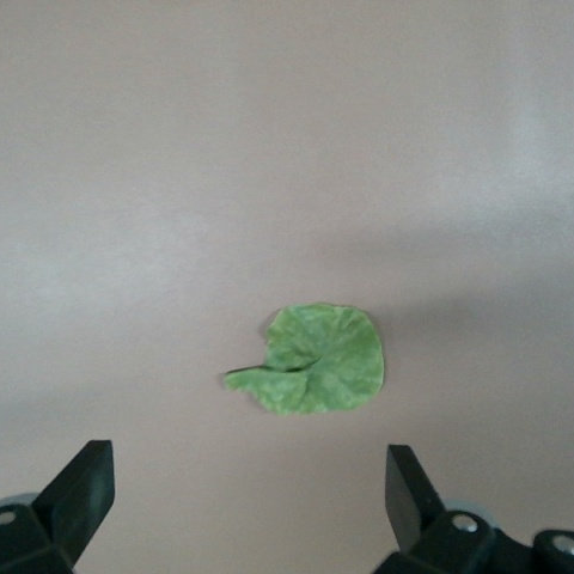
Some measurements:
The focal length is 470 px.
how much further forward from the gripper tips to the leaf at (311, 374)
264 mm
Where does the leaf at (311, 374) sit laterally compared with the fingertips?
Right by 39 mm
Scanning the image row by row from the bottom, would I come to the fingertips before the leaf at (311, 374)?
Yes
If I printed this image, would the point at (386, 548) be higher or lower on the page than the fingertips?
Lower
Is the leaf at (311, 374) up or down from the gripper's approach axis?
Down
